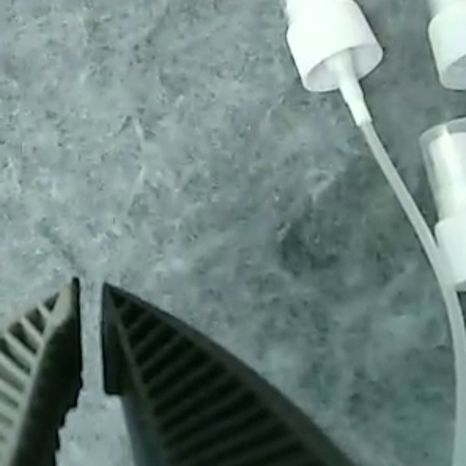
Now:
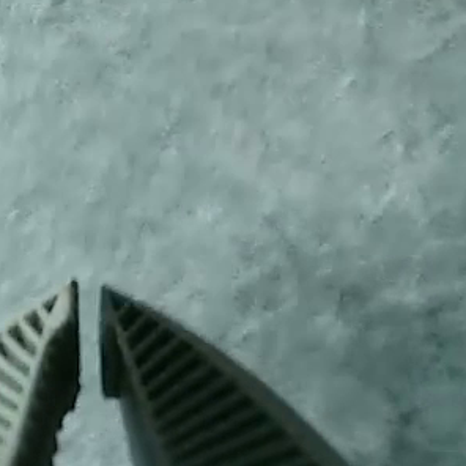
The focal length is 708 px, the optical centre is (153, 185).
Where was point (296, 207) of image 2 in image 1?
[63, 211]
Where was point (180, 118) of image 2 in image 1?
out of view
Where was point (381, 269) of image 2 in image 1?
[148, 249]
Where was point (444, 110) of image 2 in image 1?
[175, 84]
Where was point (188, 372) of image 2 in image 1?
on the gripper
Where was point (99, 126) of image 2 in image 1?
out of view
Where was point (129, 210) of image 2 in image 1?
out of view
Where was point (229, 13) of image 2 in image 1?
out of view
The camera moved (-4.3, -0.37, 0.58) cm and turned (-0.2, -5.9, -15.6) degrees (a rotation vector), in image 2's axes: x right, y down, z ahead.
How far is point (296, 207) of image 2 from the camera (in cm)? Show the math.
Same point in image 1: (63, 211)
Lens distortion: small
Without the rotation = (63, 211) rotated by (0.2, 5.9, 15.6) degrees = (132, 193)
Shift in x = 132 − 296 = -164 px
Pixels from centre = 132 − 153 = -21 px
Depth = (focal length × move right − pixels from centre × move ahead) / shift = (708 × (-4.3) − (-21) × 0.58) / (-164) = (-3044.4 − (-12.18)) / (-164) = -3032.22 / (-164) = 18.5 cm
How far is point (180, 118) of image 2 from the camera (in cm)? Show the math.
Same point in image 1: out of view, so can't triangulate
Depth ≈ 20.1 cm
